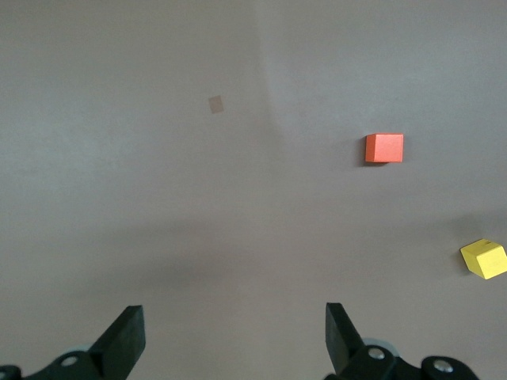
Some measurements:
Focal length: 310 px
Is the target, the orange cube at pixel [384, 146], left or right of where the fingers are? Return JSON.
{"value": "right"}
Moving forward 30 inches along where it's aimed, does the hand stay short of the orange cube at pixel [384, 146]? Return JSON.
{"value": false}
